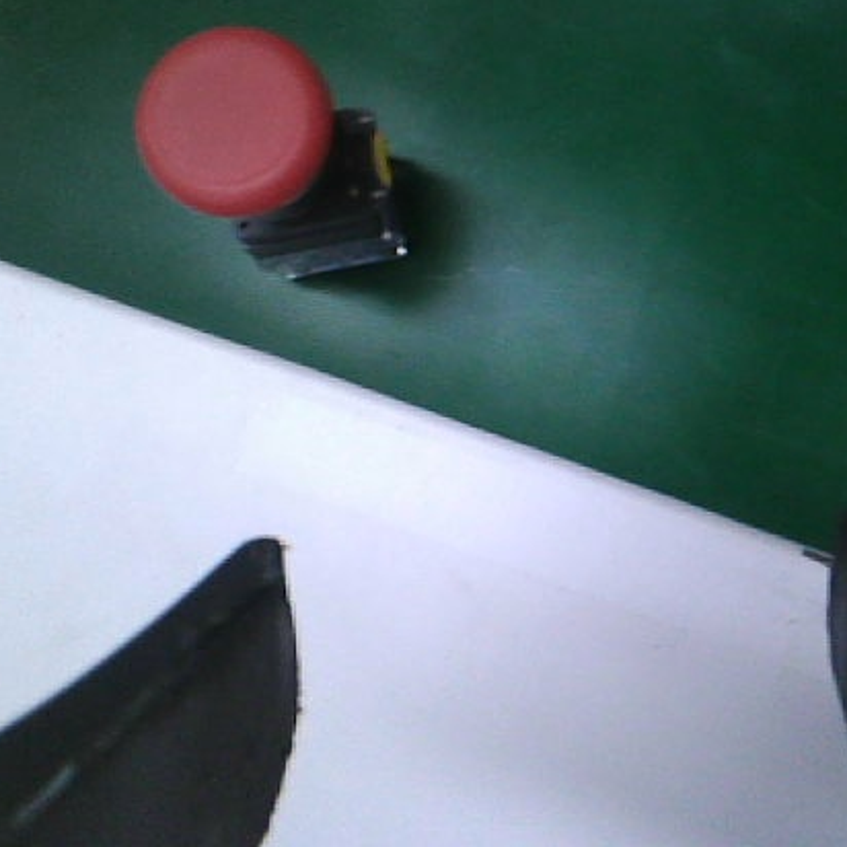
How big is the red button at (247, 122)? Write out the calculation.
Real size ≈ 3.7 cm
Edges: (136, 122), (332, 122)
Size in the image = 332 - 136 = 196 px
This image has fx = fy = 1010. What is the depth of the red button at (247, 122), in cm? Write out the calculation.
Depth = focal length · real size / size in the image = 1010 · 3.7 / 196 = 19.1 cm
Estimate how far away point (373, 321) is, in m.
0.265
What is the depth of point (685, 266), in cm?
26.2
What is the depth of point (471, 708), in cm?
31.8
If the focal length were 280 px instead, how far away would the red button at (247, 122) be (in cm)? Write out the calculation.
Depth = focal length · real size / size in the image = 280 · 3.7 / 196 = 5.3 cm
